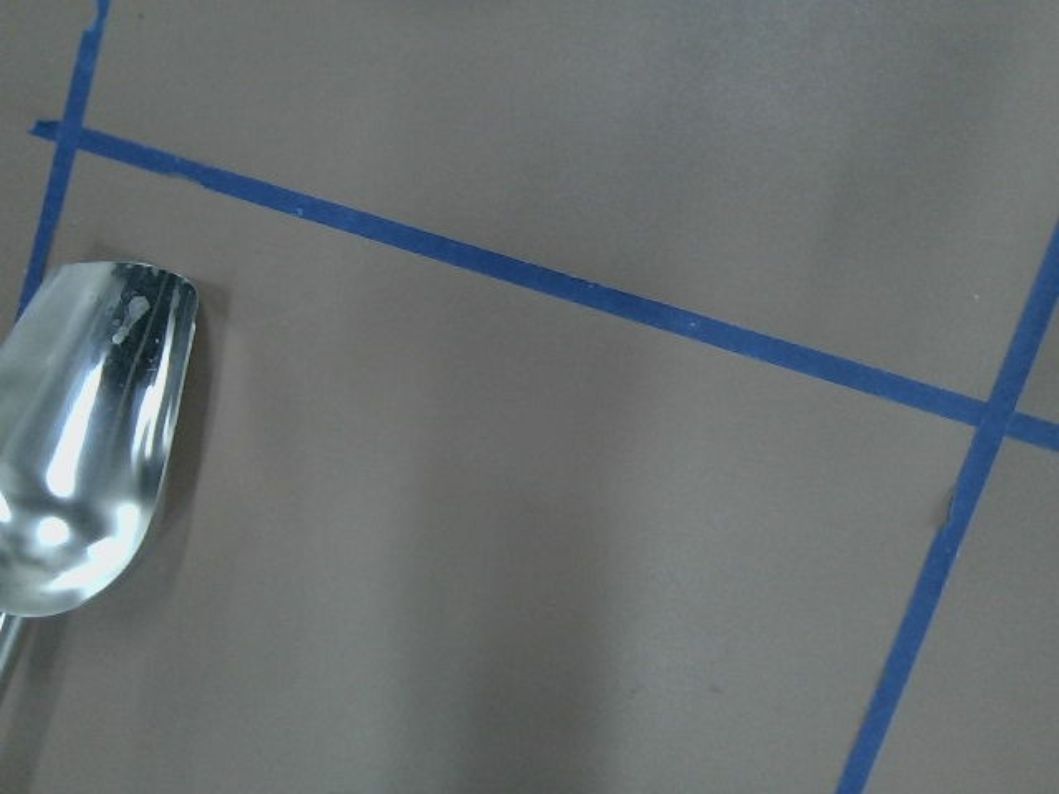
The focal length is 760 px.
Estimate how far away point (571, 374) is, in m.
0.312
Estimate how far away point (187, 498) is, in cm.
34.2
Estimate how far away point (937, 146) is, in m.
0.285
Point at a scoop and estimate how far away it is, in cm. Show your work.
Position in the image: (93, 359)
Edge pixels: (41, 616), (112, 262)
Size in the image = √((112 - 41)² + (616 - 262)²) = 361 px
True size ≈ 15.1 cm
Distance from the camera = focal length × true size / size in the image = 760 × 15.1 / 361 = 31.8 cm
